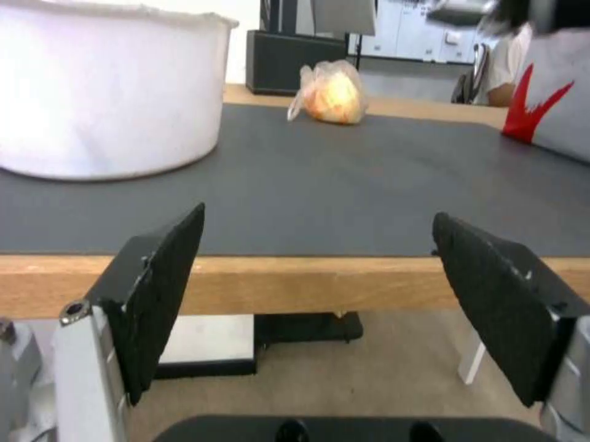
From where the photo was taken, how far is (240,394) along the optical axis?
40.30 inches

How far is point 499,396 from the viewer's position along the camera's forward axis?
3.636 ft

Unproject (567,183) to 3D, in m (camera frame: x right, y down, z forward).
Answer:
(0.321, -0.035, 0.348)

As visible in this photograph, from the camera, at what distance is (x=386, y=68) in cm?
294.8

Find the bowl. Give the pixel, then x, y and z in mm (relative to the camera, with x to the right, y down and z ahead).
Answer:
(117,91), at (-127, -70, 211)

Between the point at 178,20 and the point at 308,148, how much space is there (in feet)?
0.608

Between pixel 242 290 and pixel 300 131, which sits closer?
pixel 242 290

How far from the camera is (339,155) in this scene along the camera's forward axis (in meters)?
0.352

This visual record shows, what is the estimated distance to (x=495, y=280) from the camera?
0.093 meters

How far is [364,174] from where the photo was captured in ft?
1.031

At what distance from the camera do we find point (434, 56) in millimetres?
2803

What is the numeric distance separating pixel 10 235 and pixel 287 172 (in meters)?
0.210

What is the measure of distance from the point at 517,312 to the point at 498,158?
392 mm

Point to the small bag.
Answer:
(332, 91)

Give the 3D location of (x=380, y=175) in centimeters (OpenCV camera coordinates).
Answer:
(9.0, -3.7, 31.5)

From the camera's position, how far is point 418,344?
1.262m

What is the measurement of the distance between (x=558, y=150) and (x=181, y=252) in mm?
538

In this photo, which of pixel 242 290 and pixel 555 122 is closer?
pixel 242 290

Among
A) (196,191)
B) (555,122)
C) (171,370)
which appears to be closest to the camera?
(196,191)
